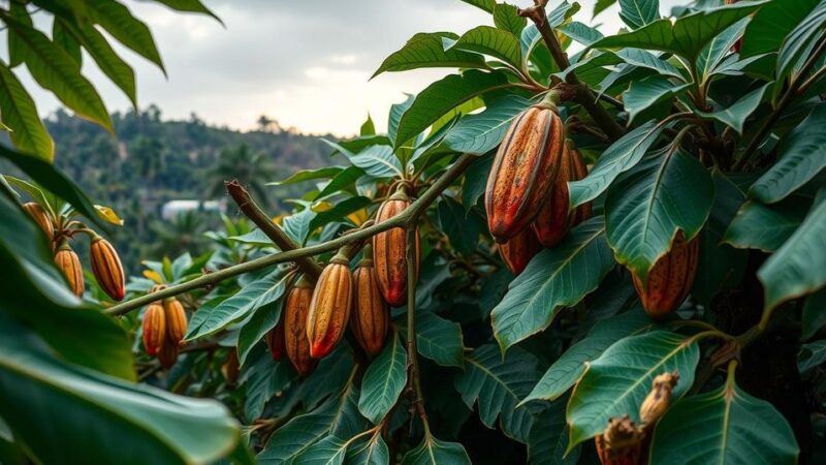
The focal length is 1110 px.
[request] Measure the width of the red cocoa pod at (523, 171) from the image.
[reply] 0.08 meters
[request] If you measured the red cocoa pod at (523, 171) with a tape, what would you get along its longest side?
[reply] 0.18 meters
